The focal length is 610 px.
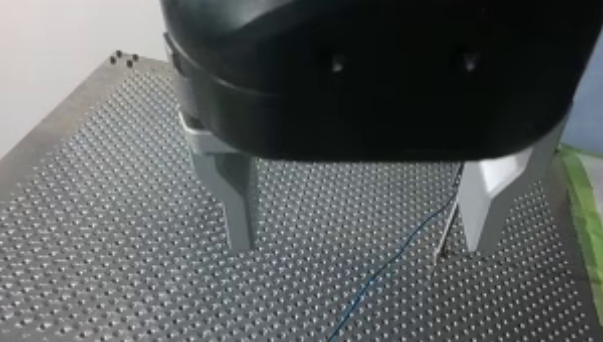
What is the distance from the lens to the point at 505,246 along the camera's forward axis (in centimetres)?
82.1

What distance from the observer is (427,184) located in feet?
3.04

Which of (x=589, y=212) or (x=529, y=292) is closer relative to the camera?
(x=529, y=292)

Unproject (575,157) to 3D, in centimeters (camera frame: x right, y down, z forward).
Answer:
(48.2, -2.3, 107.1)

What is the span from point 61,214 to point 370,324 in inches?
15.51

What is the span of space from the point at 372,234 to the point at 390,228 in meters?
0.03

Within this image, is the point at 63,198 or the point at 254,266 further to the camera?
the point at 63,198

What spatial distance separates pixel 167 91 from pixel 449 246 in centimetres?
54.2

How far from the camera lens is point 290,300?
677 mm

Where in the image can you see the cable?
(356,300)

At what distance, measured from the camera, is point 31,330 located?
1.940 ft

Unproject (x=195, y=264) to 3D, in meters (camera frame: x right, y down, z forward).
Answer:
(-0.122, 0.108, 0.704)

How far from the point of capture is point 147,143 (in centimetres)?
90.4

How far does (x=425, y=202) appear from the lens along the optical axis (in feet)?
2.90

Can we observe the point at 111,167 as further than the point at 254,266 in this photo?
Yes

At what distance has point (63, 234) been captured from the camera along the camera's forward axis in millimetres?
716

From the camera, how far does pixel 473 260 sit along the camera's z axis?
0.79 meters

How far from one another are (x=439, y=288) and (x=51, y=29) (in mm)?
1349
